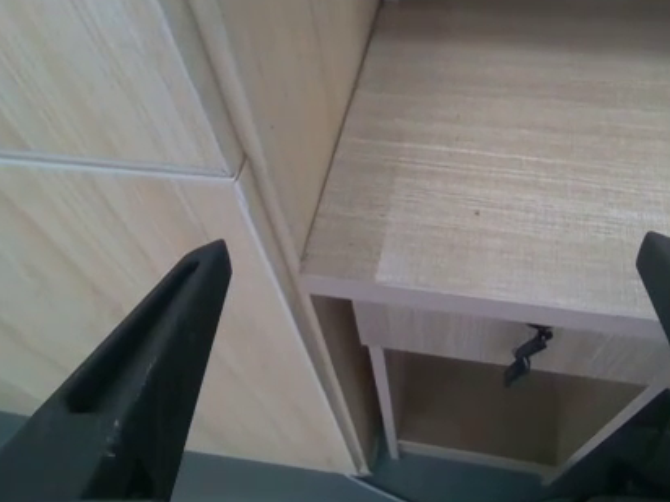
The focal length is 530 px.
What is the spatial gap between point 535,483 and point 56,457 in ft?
3.063

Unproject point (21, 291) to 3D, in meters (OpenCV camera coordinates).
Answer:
(-0.239, 0.032, 0.423)

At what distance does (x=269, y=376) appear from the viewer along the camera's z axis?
1.619 feet

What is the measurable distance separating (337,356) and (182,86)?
0.321 metres

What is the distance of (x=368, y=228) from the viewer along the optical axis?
36.6 centimetres

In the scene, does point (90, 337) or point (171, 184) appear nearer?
point (171, 184)

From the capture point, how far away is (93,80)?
22.9 centimetres

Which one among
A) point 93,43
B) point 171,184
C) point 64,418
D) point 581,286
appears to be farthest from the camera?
point 581,286

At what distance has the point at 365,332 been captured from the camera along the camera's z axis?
1.446 ft

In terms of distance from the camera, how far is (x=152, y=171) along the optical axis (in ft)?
0.890

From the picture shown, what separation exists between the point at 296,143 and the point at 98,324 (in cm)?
25.0

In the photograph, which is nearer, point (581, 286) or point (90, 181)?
point (90, 181)

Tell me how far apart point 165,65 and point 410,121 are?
241 mm

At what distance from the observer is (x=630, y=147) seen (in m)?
0.383

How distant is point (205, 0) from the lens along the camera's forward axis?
20.8 cm

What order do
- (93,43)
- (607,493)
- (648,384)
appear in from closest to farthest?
(93,43)
(648,384)
(607,493)

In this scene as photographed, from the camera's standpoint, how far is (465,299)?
334 mm

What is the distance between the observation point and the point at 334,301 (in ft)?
1.424

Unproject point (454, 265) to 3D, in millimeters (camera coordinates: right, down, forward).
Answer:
(78, 10, 342)

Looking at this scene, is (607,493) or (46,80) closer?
(46,80)

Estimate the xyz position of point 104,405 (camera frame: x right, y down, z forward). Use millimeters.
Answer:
(-37, 25, 87)

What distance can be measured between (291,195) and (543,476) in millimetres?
759

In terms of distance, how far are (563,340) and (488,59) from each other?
0.245 meters
